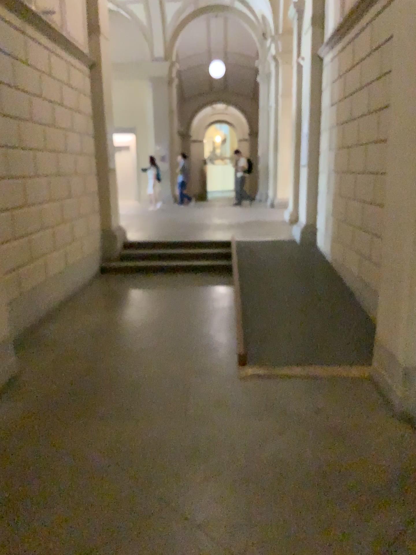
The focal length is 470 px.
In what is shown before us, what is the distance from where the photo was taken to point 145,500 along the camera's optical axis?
219 cm

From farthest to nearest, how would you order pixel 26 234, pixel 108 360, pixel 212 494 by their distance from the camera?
pixel 26 234, pixel 108 360, pixel 212 494

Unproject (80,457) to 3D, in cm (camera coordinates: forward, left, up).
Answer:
(254, 69, -101)

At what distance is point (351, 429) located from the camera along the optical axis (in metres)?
2.77

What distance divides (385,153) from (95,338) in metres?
2.90

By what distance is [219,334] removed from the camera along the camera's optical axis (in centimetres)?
443

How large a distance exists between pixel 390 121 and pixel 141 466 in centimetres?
256

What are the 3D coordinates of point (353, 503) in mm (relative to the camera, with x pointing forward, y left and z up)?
(2162, -673, -1067)

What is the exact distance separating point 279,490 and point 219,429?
24.4 inches

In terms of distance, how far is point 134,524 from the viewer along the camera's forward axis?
2047 millimetres

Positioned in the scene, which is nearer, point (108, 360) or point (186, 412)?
point (186, 412)

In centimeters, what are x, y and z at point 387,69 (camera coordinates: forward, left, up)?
(303, -117, 130)

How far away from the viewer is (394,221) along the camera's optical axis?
2971 millimetres

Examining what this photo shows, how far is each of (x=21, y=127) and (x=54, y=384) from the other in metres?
2.51

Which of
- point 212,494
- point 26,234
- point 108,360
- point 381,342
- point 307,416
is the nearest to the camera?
point 212,494

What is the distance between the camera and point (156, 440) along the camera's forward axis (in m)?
2.69

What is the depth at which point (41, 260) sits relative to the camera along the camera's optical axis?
193 inches

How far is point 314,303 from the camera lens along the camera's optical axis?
488 cm

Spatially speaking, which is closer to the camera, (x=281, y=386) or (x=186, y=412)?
(x=186, y=412)

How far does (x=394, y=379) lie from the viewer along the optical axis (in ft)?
9.88

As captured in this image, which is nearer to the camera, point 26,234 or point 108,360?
point 108,360

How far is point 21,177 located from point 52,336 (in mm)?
1533

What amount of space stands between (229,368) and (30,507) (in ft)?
6.02
